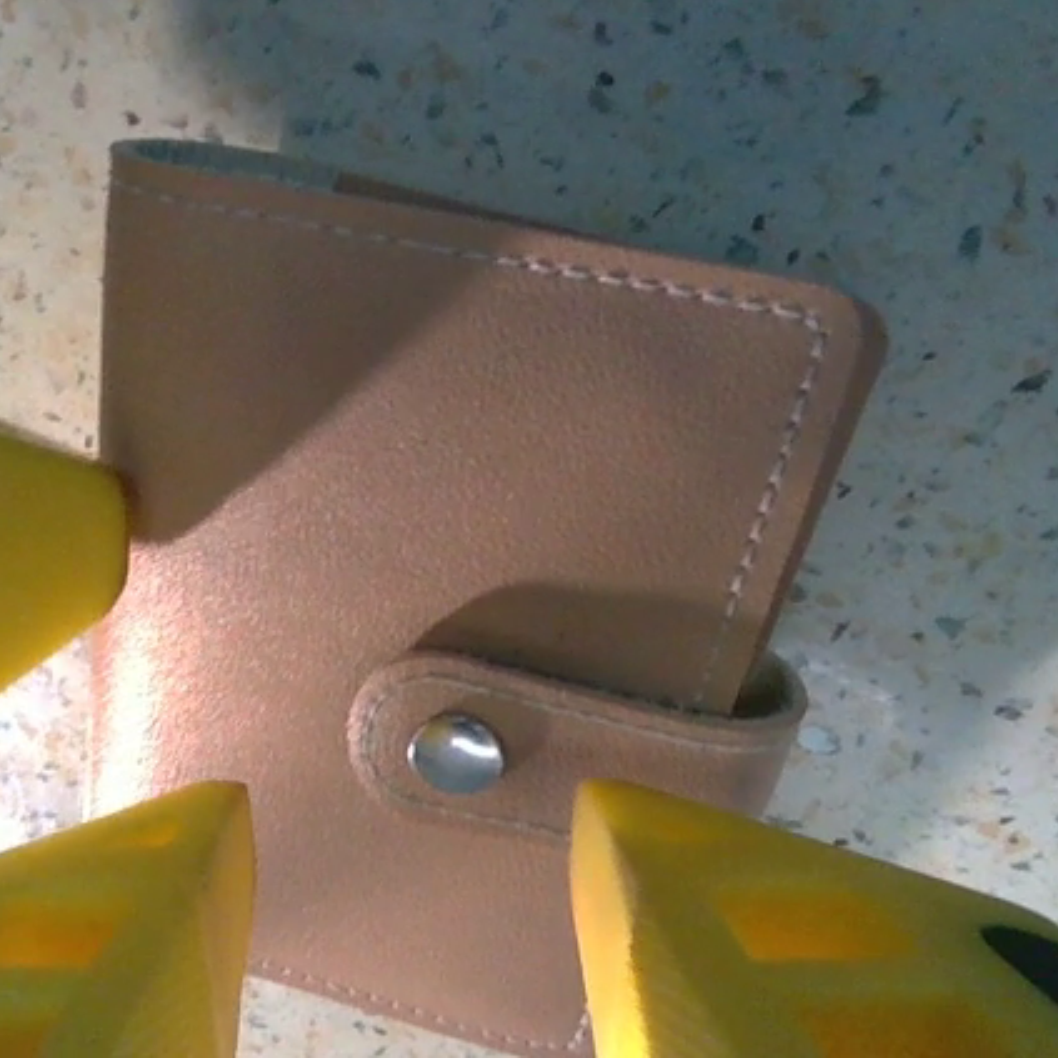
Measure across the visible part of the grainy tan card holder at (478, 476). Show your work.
Real size ≈ 7.3 cm
Edges: (132, 543), (804, 702)
Size in pixels = √((804 - 132)² + (702 - 543)²) = 691 px
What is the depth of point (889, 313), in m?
0.097
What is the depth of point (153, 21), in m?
0.107
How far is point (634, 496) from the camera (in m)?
0.090
